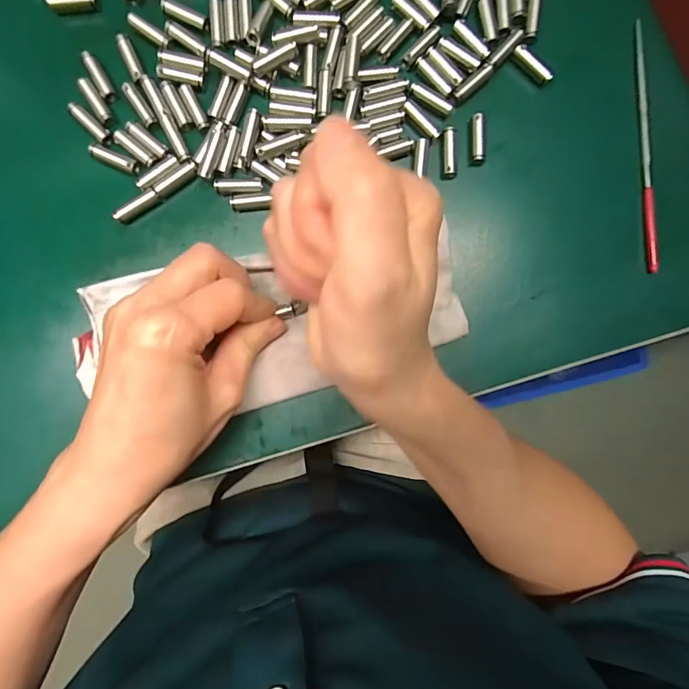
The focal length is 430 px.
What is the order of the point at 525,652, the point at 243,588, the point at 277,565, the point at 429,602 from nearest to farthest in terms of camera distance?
the point at 525,652, the point at 429,602, the point at 243,588, the point at 277,565

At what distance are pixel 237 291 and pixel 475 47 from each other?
0.183 meters

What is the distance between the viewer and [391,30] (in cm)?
22.5

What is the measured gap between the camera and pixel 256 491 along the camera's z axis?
381mm

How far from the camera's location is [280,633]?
17.2 centimetres

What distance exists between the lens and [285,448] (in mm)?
229

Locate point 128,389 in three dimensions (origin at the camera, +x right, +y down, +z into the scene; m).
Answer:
(-0.085, 0.018, 0.167)

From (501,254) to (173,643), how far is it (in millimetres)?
341

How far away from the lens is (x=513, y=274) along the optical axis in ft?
1.170

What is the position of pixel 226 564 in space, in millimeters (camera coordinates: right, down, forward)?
(-72, 135, 261)

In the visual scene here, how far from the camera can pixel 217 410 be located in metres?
0.187

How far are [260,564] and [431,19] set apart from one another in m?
0.316

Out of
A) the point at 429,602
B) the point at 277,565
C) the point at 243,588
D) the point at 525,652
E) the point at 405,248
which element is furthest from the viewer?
the point at 277,565

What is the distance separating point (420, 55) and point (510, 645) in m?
0.285

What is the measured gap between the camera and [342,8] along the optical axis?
0.226m

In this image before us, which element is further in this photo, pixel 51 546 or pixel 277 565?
pixel 277 565

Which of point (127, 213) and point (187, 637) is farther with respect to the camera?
point (127, 213)

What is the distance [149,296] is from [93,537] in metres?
0.103

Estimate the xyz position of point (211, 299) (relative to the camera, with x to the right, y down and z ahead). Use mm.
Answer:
(-55, -19, 175)

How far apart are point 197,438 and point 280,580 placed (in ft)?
0.305

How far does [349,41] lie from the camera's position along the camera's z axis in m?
0.218

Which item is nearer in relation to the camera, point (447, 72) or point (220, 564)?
point (447, 72)

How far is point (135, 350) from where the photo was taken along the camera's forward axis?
162 mm
